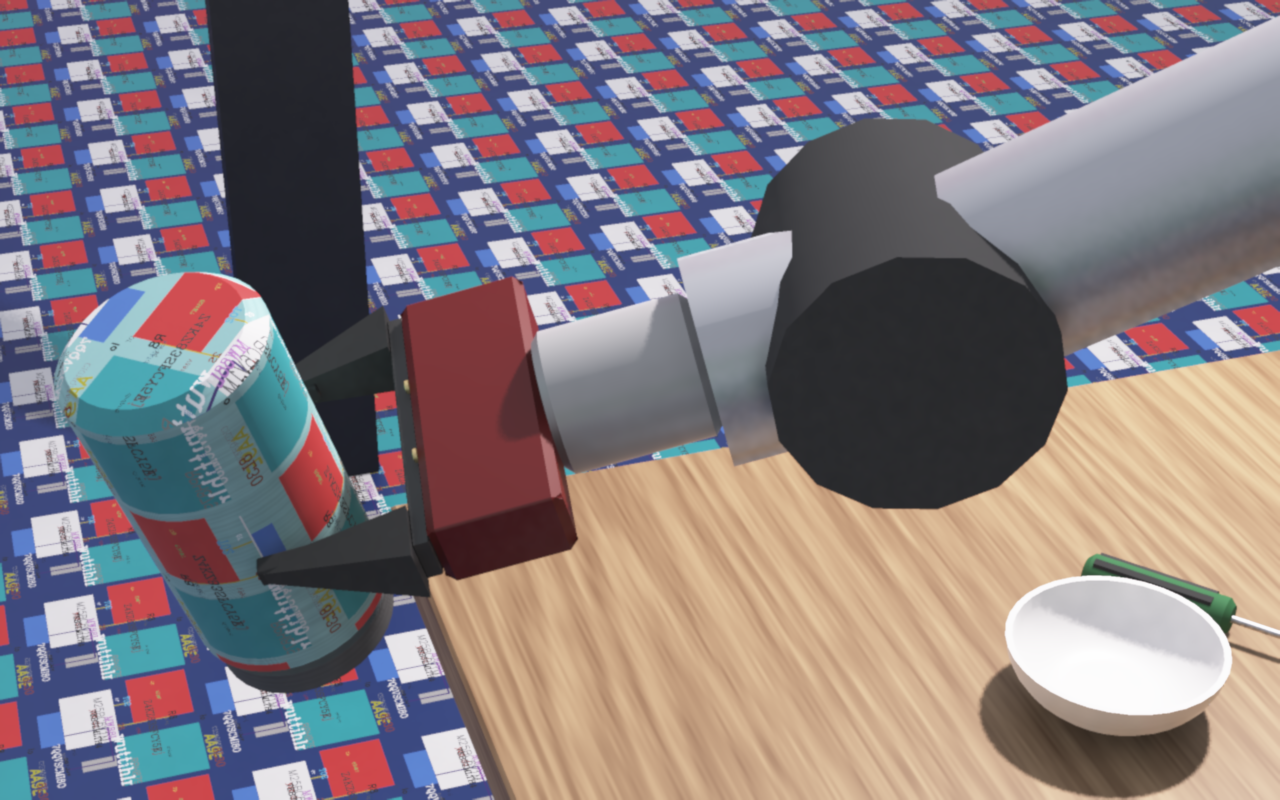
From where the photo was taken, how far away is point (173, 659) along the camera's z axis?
83.98 inches

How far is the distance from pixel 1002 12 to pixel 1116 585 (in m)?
2.80

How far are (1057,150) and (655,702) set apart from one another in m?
0.40

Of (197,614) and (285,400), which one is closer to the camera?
(285,400)

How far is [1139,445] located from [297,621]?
0.59 m

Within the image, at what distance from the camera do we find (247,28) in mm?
2105

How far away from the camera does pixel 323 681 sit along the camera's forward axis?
769 mm

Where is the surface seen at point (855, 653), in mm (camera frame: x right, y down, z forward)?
(104, 122, 1016)

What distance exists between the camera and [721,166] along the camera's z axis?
3133 mm

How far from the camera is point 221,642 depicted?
75.0 centimetres

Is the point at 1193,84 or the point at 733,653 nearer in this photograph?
the point at 1193,84

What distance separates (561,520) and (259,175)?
156.3cm

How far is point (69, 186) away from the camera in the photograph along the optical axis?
10.019ft

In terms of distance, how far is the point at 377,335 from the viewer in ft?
2.51

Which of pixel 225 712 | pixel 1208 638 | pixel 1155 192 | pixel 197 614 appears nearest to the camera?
pixel 1155 192

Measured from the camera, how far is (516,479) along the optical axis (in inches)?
27.42

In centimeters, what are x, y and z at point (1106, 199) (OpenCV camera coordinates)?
(14.8, -6.4, 66.9)

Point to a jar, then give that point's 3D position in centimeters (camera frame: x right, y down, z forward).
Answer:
(220,471), at (-13.6, 2.3, 68.3)
